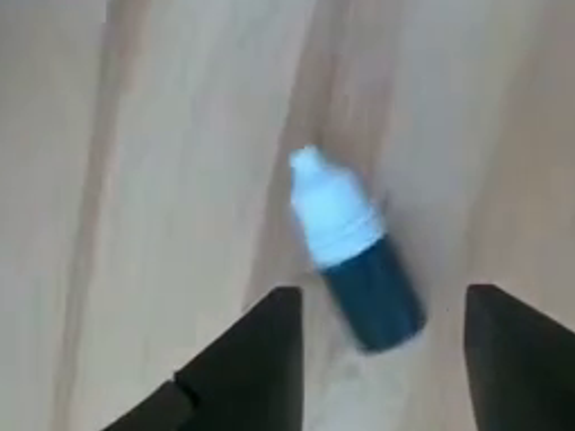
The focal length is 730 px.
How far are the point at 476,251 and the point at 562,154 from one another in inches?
1.21

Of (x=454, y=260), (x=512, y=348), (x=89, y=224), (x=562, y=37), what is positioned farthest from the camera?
(x=89, y=224)

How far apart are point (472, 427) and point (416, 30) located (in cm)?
10.5

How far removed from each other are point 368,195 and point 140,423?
0.387ft

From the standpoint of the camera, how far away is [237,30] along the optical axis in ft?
0.561

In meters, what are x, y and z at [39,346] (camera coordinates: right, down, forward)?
(-0.072, 0.038, 0.218)

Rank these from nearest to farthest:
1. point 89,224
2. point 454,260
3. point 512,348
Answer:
point 512,348, point 454,260, point 89,224

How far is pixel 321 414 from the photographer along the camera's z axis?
20.3cm

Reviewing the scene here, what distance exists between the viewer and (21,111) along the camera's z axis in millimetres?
192

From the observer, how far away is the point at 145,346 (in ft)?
0.686

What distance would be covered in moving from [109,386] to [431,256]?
0.338 feet

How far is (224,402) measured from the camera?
2.78 inches

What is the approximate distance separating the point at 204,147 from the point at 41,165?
4.6 cm

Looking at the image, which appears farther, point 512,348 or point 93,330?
point 93,330

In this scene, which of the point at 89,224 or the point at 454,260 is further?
the point at 89,224

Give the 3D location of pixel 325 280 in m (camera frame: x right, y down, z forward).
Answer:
(0.009, 0.015, 0.172)

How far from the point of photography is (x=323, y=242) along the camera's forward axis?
6.52 inches

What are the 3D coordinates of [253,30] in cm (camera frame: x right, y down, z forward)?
(-0.8, -4.4, 17.0)

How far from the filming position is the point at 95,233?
0.199 metres

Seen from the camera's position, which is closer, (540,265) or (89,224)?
(540,265)

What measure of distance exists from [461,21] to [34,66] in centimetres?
10.7

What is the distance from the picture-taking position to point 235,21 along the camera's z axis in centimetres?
17.1

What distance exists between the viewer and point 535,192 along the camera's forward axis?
169 mm
